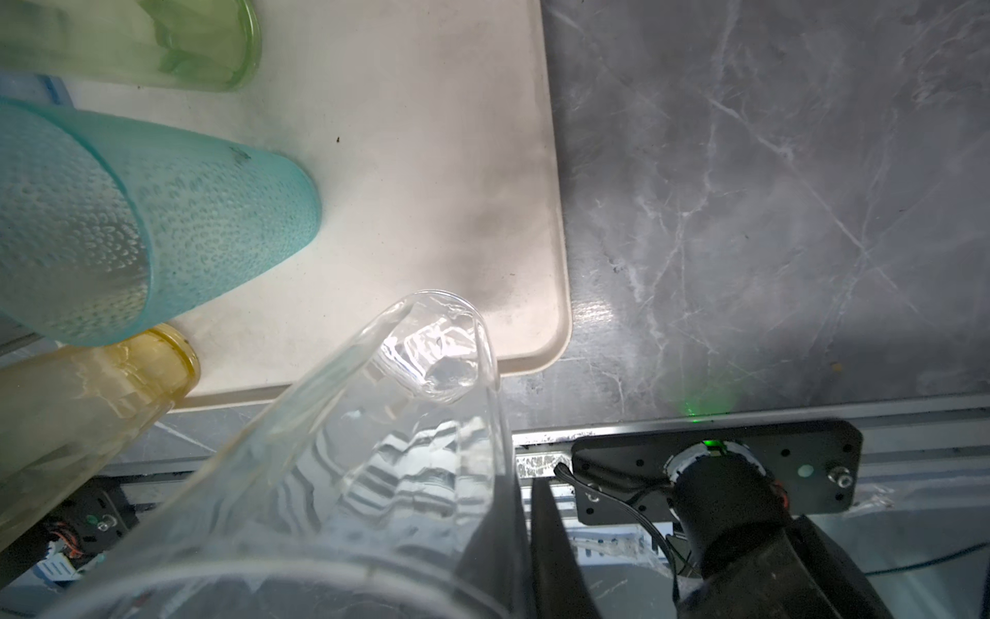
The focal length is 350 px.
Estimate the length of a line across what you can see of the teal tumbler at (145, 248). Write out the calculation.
Real size ≈ 7.8 cm
Edge pixels: (132, 335), (165, 126)
Size in pixels = √((165 - 132)² + (335 - 126)²) = 212 px
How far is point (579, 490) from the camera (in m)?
0.268
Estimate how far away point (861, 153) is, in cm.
19.6
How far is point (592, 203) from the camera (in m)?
0.215
